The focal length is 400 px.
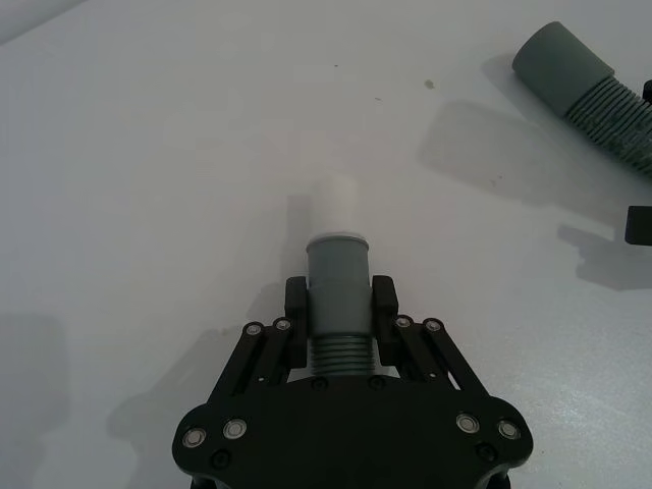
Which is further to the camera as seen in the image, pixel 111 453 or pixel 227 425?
pixel 111 453

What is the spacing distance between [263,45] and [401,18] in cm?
7.9

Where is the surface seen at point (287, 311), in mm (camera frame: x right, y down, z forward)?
(-14, 24, 148)

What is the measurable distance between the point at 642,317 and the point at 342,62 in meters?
0.181

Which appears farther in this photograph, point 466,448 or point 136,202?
point 136,202

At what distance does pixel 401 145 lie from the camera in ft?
0.618

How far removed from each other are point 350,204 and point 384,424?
0.301 ft

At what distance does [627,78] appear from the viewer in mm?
228

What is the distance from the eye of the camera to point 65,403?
0.436 ft

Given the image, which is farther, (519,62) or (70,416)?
(519,62)

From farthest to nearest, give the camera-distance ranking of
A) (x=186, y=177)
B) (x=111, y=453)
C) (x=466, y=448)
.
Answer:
(x=186, y=177) > (x=111, y=453) > (x=466, y=448)

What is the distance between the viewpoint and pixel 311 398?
0.347ft

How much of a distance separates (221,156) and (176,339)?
0.258 feet

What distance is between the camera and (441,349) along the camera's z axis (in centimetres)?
13.4

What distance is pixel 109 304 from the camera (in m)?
0.146

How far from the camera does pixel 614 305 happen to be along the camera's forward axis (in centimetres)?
17.4

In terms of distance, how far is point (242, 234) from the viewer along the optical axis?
16.3 cm

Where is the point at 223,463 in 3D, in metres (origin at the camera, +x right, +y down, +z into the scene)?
(-0.024, 0.051, 0.093)

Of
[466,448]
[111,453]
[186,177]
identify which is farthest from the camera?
[186,177]

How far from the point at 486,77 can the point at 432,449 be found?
0.637 feet

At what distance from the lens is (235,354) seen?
0.135m

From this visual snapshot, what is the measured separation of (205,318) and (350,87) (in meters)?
0.127

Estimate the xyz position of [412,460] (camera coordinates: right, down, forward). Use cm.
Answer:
(1.9, 4.8, 8.9)
